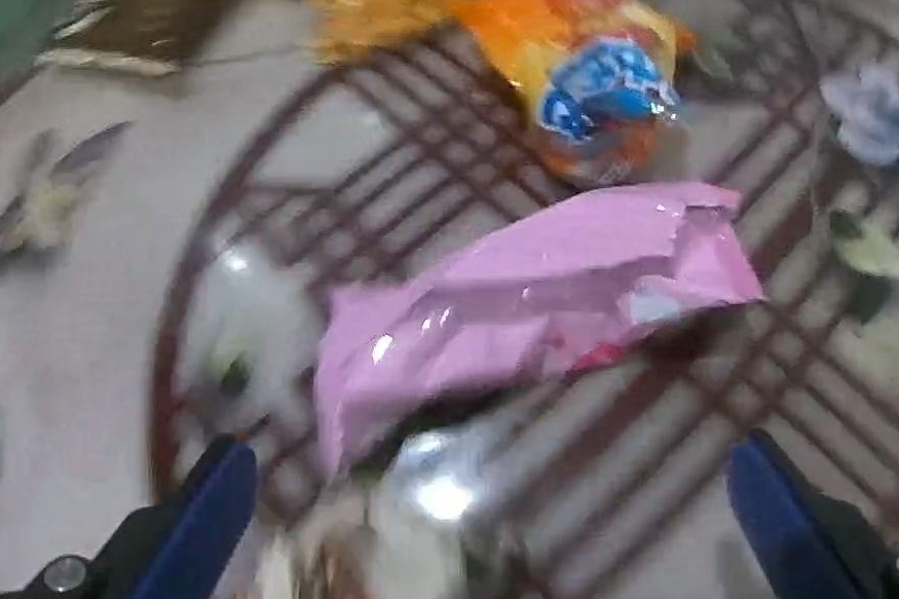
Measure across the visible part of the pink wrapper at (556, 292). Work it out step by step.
Actual size ≈ 14.4 cm
Opposite edges: (314, 390), (730, 222)
Apparent size = √((730 − 314)² + (390 − 222)²) = 449 px
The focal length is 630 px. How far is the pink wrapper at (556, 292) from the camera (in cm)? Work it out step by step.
Depth = focal length × actual size ÷ apparent size = 630 × 14.4 ÷ 449 = 20.2 cm
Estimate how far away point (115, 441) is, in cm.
21.5
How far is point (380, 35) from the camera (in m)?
0.289
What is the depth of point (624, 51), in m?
0.194
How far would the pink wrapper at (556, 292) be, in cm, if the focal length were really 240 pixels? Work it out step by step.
Depth = focal length × actual size ÷ apparent size = 240 × 14.4 ÷ 449 = 7.7 cm
